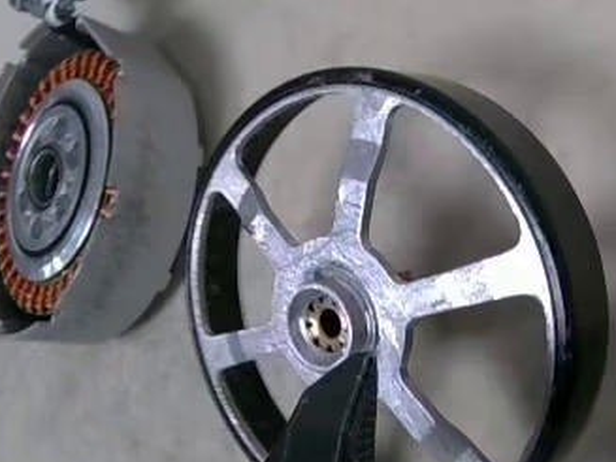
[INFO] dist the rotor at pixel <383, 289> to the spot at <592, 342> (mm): 32
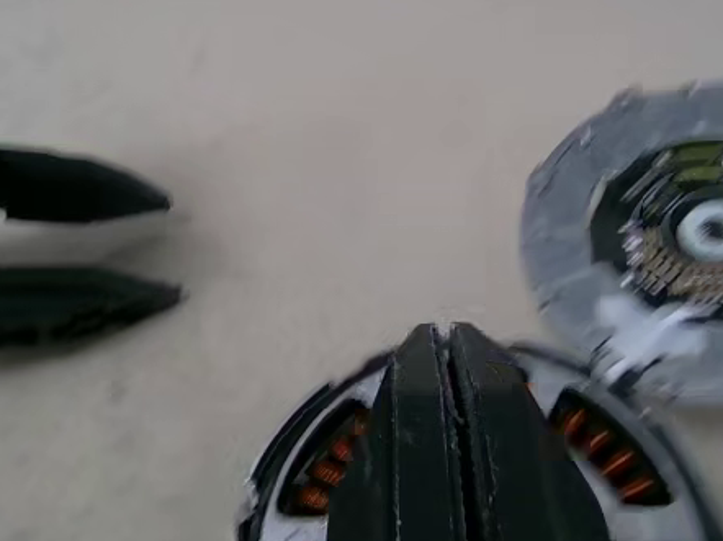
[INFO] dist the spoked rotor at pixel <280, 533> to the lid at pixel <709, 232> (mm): 116
